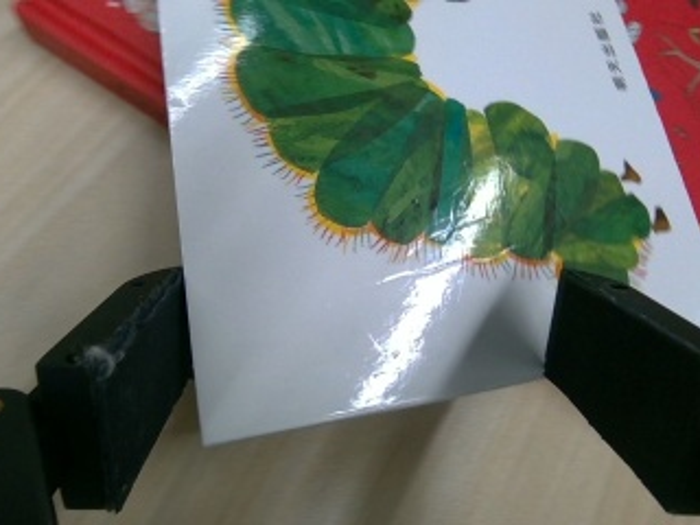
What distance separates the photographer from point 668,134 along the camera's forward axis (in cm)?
15.5

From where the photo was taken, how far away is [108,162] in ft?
0.384

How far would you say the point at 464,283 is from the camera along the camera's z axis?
0.321 feet

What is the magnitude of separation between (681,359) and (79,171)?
12.8 cm

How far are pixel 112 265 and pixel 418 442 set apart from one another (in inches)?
3.45

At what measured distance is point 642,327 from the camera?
0.246 feet

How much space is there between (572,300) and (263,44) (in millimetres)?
81

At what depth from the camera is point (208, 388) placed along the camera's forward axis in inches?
3.28

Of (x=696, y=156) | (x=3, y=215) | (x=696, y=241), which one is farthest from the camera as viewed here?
(x=696, y=156)

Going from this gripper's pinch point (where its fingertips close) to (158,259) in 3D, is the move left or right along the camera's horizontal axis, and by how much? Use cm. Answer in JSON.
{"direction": "left", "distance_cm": 5.1}

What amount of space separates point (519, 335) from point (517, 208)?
0.028 meters

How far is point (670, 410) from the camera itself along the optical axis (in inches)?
2.77

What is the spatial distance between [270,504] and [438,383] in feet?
0.168

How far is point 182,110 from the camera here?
94 millimetres

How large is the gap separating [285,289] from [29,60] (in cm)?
9.5

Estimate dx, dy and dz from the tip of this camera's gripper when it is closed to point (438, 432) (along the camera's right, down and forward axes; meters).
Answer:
(0.018, 0.036, 0.009)

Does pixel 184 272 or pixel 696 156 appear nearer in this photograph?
pixel 184 272

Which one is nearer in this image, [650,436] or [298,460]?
[650,436]

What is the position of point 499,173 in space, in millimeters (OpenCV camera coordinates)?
(33, -20, 108)

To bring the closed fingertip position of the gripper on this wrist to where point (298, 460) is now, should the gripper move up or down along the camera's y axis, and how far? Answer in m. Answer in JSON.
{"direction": "down", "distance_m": 0.040}

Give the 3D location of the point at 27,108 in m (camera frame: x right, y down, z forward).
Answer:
(-0.081, -0.039, 0.115)

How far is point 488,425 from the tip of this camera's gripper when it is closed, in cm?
5.0

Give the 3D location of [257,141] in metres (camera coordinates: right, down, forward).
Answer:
(-0.019, -0.025, 0.095)

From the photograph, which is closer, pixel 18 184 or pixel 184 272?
pixel 184 272

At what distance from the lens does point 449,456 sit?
12.2cm

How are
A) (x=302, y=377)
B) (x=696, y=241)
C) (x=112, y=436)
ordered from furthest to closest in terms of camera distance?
(x=696, y=241)
(x=302, y=377)
(x=112, y=436)

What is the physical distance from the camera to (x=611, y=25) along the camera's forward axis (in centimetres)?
14.2
